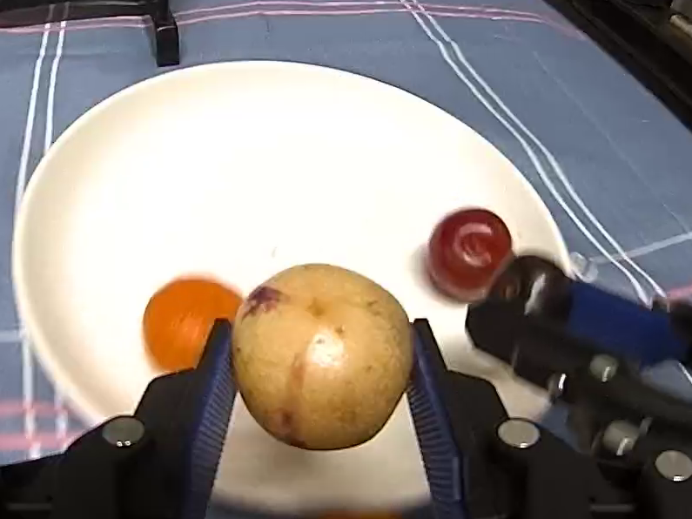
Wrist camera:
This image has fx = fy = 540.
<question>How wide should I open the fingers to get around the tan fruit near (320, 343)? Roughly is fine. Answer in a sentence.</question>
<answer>It's about 4 centimetres across.</answer>
